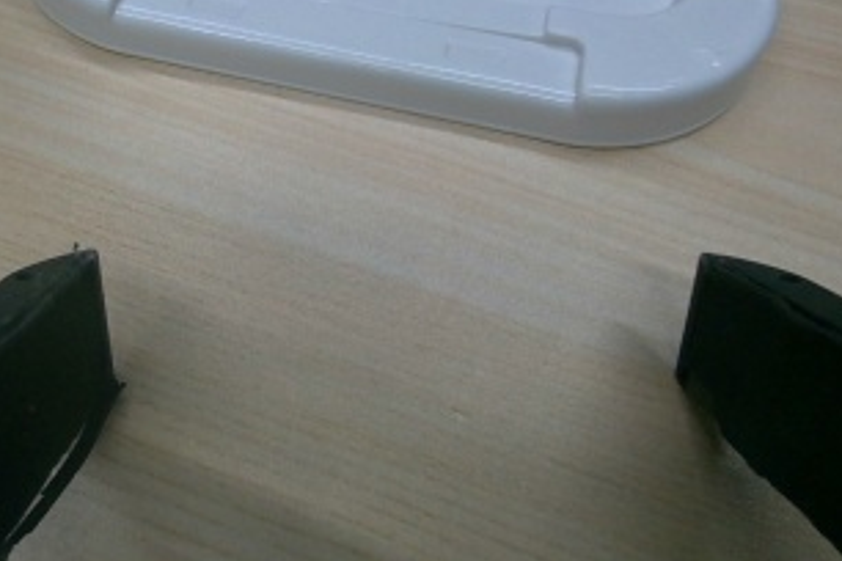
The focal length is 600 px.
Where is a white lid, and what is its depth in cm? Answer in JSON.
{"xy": [554, 20], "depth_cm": 11.7}
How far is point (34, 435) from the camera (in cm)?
6.5
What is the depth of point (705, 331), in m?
0.080
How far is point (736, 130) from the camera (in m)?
0.120
